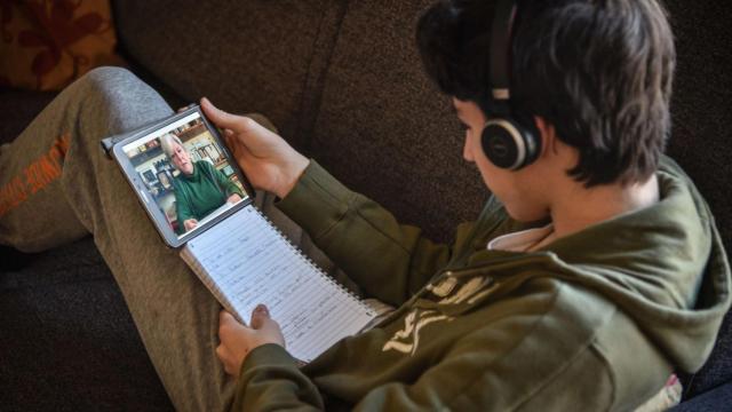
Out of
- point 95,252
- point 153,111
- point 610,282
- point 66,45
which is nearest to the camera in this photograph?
point 610,282

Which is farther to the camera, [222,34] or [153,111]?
[222,34]

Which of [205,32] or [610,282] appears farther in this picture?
[205,32]

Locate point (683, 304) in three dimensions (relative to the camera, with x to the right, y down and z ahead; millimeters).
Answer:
(311, 97, 666)

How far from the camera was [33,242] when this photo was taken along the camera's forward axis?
1.15 metres

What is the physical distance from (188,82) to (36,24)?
38 cm

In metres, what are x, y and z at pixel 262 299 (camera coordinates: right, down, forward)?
(-0.14, 0.13, 0.92)

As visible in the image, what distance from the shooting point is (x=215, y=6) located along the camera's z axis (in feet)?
4.73

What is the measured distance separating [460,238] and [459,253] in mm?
23

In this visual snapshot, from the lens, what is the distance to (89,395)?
105cm

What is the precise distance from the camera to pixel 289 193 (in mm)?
1009

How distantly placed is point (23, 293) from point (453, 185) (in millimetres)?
762

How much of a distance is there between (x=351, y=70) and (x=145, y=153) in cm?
44

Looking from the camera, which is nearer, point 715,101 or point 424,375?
point 424,375

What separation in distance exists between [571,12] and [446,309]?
340mm

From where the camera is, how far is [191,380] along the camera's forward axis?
35.4 inches

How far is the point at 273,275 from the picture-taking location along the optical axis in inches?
37.3

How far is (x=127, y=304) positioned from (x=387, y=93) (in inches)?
21.6

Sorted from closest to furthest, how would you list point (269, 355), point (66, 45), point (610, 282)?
1. point (610, 282)
2. point (269, 355)
3. point (66, 45)

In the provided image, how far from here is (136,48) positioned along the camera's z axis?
161cm

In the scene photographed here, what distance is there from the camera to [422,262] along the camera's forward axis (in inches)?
39.3

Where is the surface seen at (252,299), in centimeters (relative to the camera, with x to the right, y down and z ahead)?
(-15, 13, 91)

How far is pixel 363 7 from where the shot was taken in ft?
3.91
